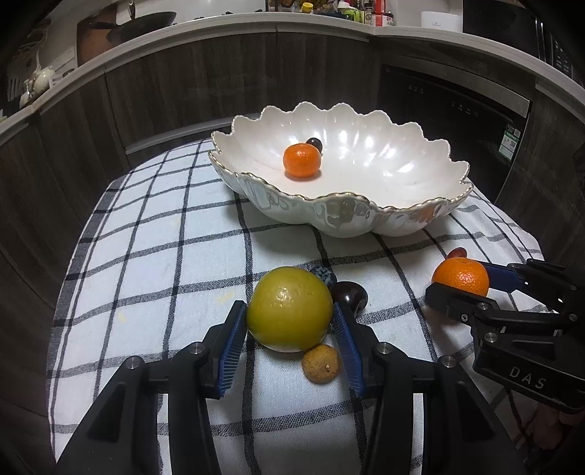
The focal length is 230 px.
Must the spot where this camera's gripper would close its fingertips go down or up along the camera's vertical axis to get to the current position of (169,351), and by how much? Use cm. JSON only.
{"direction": "down", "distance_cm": 3.4}

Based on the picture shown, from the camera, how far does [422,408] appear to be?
0.305ft

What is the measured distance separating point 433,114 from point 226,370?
30.32 inches

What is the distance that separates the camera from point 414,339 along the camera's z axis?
128mm

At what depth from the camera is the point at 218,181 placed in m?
0.262

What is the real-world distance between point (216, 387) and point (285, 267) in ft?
0.234

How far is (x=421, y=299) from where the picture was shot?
149 mm

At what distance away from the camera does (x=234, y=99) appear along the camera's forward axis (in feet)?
2.046

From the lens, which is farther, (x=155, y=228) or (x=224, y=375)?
(x=155, y=228)

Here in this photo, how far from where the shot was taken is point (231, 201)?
0.767 feet

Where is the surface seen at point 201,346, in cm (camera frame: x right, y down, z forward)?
(-3.3, 3.7, 7.4)

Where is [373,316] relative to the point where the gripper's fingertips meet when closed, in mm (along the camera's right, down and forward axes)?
(58, 12, 12)

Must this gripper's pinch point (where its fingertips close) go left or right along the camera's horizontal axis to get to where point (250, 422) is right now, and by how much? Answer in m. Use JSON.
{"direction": "left", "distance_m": 0.022}

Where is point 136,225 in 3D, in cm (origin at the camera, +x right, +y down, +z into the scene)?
(-17.0, -2.5, 20.8)

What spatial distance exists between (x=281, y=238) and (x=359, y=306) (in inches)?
3.63

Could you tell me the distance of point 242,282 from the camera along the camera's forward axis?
6.48 inches

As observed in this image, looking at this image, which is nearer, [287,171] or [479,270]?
[479,270]

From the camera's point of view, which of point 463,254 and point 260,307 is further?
point 463,254

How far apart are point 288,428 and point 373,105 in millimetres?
997

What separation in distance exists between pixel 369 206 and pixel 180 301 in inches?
5.69

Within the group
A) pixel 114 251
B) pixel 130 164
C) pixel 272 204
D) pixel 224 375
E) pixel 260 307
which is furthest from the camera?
pixel 130 164

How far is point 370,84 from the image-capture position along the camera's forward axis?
675 mm

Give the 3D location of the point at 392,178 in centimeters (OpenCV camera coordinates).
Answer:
(13.1, -8.9, 25.7)

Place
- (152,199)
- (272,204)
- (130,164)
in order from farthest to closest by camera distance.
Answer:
(130,164) → (152,199) → (272,204)

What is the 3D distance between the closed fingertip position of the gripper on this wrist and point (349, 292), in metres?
0.038

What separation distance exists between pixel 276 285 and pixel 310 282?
0.017 m

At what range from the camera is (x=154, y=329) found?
0.436 ft
